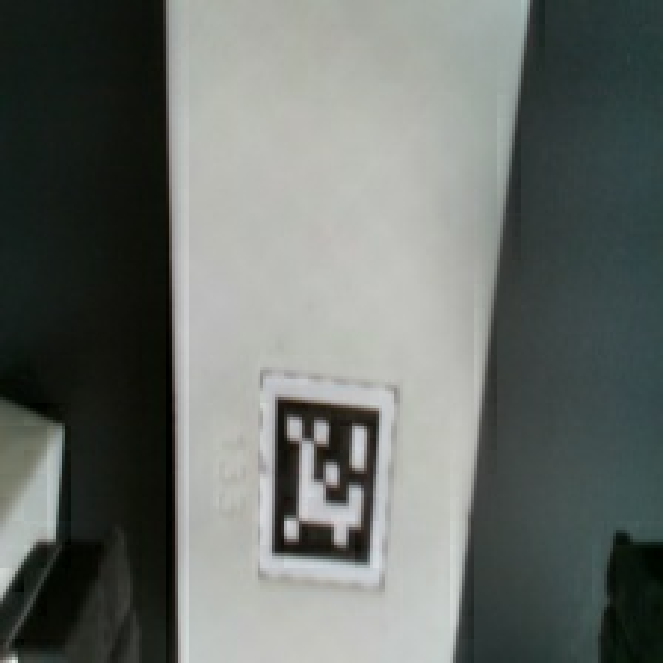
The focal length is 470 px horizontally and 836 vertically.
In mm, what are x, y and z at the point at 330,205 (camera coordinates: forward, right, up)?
(83, -1, 12)

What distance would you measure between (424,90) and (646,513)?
104 mm

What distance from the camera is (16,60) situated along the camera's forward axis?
105 mm

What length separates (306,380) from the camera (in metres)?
0.09

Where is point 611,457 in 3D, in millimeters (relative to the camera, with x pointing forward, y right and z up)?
(128, 75, -20)

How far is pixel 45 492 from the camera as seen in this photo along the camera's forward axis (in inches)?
4.60

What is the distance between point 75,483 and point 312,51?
0.308ft

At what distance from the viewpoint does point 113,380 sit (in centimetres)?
12.0

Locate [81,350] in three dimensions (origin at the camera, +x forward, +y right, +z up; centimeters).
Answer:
(11.8, -6.4, -0.3)

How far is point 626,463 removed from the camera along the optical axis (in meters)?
0.13

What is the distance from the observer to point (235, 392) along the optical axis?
88mm

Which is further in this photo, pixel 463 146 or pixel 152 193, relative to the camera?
pixel 152 193

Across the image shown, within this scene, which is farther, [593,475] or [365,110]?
[593,475]

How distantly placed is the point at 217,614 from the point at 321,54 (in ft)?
0.21

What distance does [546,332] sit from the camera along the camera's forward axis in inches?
4.80

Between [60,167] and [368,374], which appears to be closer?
[368,374]

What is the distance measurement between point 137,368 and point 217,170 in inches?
2.09

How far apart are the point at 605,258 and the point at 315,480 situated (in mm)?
81

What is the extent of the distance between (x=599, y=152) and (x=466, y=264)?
5.2cm

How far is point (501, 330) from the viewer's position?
122mm

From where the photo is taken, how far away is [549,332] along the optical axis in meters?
0.12
